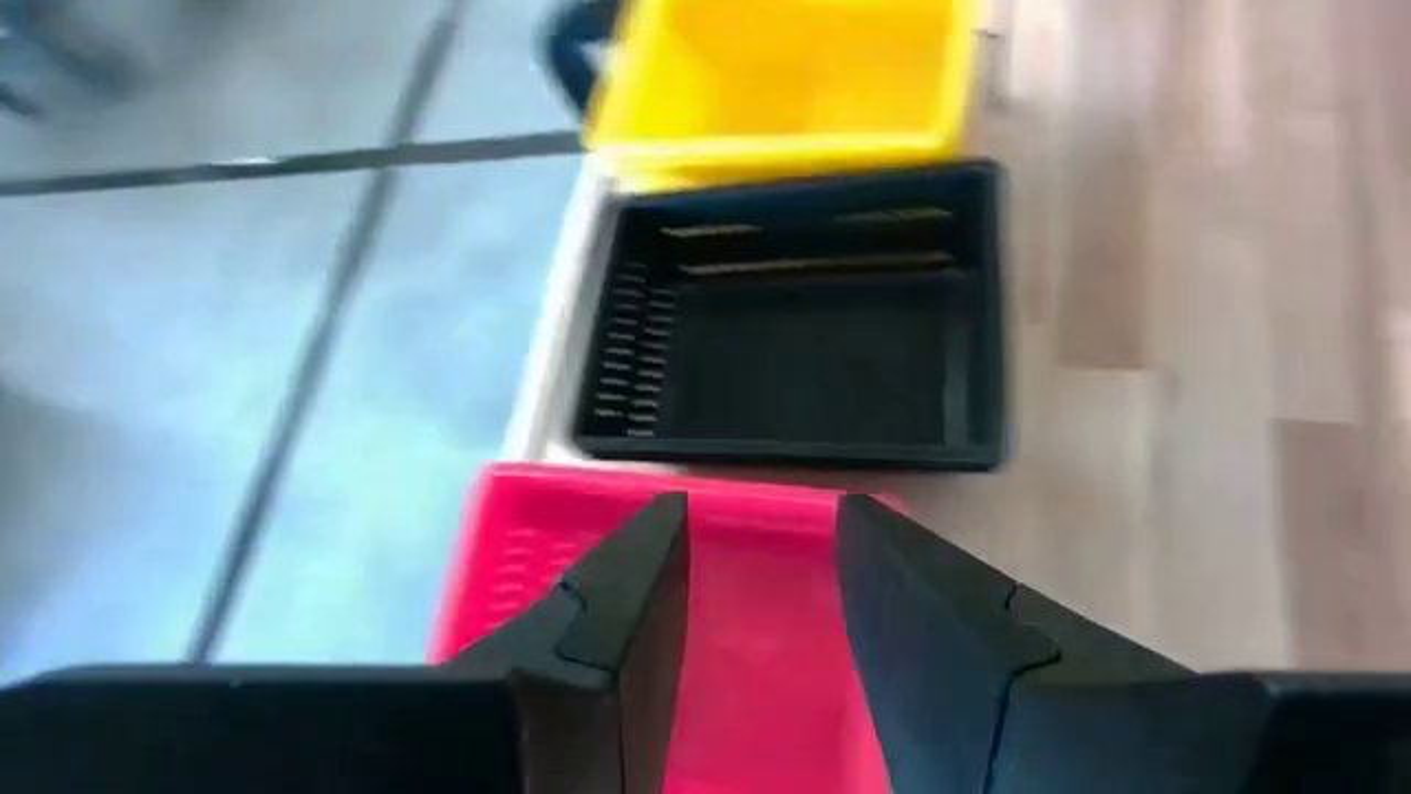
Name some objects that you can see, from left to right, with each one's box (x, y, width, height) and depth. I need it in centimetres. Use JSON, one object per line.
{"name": "red plastic bin", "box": [430, 463, 461, 331], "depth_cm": 28.7}
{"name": "yellow plastic bin", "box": [547, 0, 432, 192], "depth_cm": 36.5}
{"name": "black plastic bin", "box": [573, 161, 435, 309], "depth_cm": 35.9}

